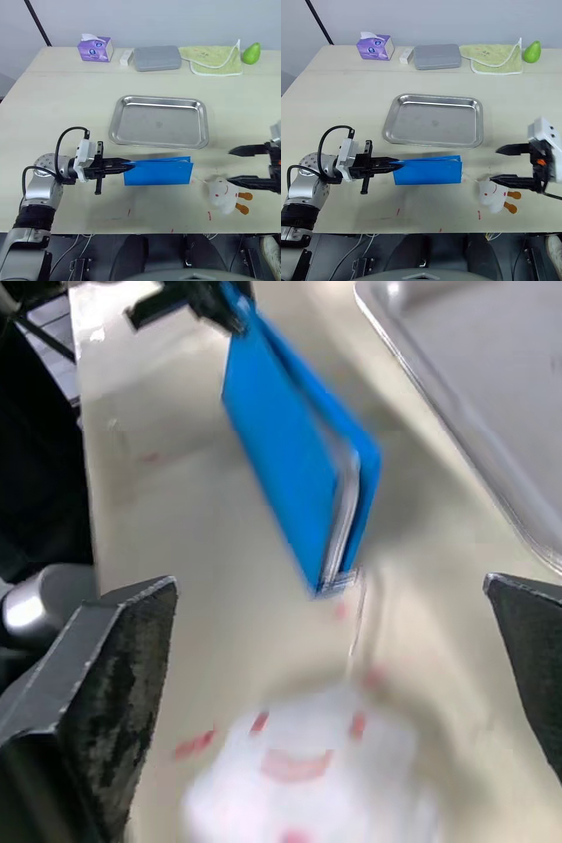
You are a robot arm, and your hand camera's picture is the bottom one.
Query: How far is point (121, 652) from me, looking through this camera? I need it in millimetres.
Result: 70
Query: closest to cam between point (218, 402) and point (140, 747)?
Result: point (140, 747)
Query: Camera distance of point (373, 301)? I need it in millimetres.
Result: 329
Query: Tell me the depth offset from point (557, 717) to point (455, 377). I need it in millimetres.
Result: 206
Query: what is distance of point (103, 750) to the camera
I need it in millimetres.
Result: 64
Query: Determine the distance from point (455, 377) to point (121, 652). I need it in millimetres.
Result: 281
